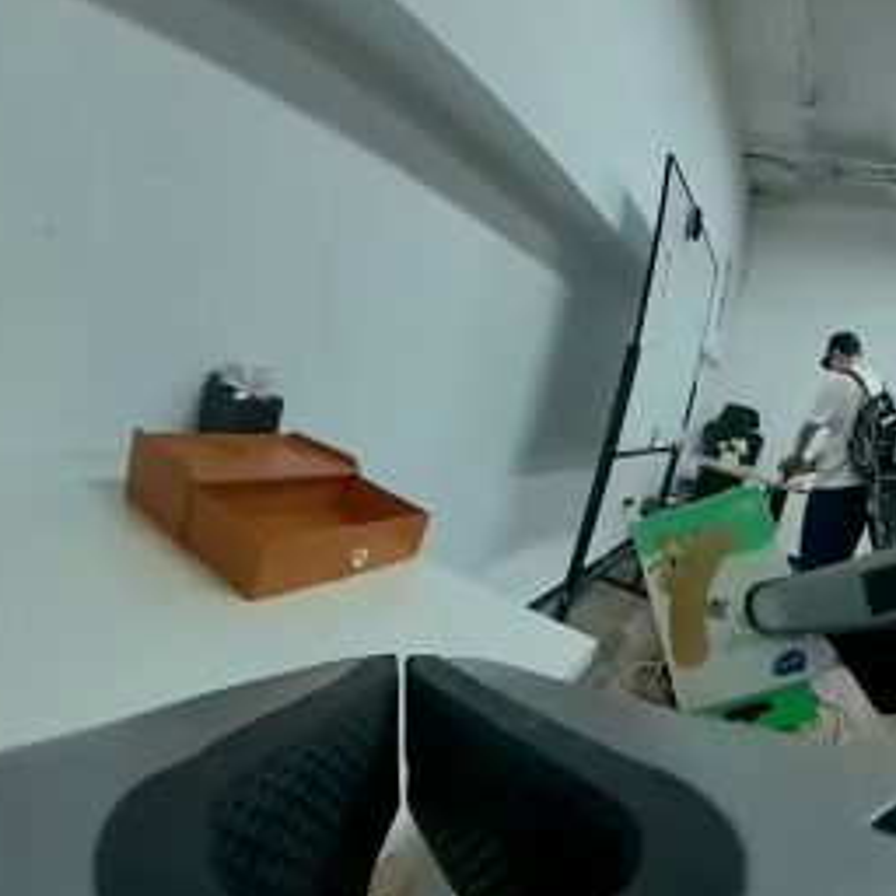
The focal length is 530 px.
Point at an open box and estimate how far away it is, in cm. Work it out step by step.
Position in the image: (271, 509)
Edge pixels: (145, 516), (425, 516)
Apparent size = 425 - 145 = 280 px
Actual size ≈ 39.0 cm
Distance = focal length × actual size / apparent size = 530 × 39.0 / 280 = 73.8 cm
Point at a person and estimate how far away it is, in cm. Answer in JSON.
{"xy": [855, 449], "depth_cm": 245.0}
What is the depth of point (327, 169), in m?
1.042
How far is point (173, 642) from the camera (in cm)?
44.0
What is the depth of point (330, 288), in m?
1.137
